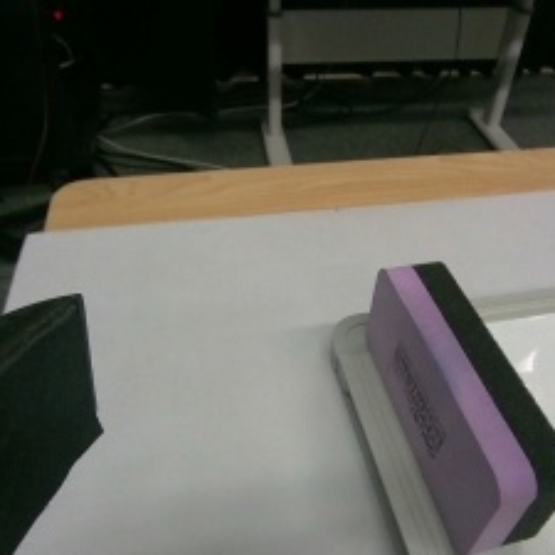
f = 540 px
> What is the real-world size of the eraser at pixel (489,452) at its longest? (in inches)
About 4.2 in, I think.
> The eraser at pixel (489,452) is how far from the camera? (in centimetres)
Its depth is about 16.4 cm.
